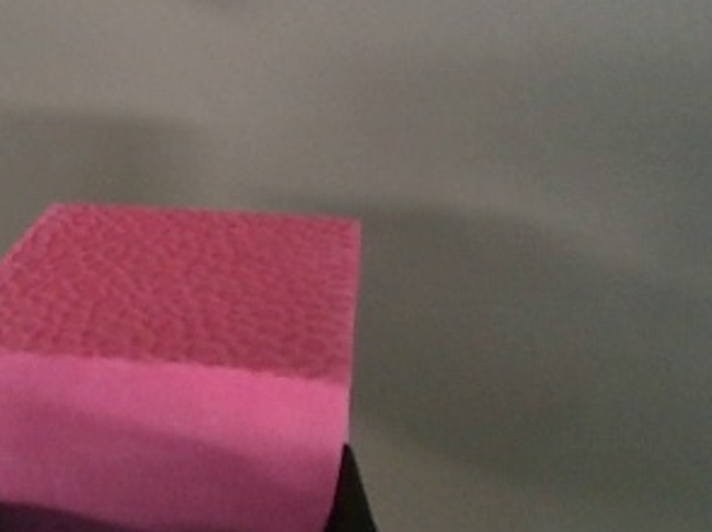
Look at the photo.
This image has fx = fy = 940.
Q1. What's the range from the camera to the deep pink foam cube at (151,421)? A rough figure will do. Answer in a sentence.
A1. The deep pink foam cube at (151,421) lies at roughly 12 cm from the camera.

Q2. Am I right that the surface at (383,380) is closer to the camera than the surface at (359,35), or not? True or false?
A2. False

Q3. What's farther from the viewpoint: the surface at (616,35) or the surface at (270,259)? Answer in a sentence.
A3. Of the pair the surface at (616,35) and the surface at (270,259), the one farther out is the surface at (616,35).

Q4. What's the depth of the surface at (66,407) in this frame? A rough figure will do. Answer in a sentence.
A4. Along the camera's viewing axis, the surface at (66,407) is 12 cm out.

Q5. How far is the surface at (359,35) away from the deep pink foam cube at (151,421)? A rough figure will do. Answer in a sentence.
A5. The direct distance between the surface at (359,35) and the deep pink foam cube at (151,421) works out to 15 cm.

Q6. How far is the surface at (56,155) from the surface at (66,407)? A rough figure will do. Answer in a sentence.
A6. The distance from the surface at (56,155) to the surface at (66,407) is 15 cm.

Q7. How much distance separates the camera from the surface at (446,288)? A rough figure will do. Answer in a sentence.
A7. The camera sees the surface at (446,288) at a depth of 28 cm.

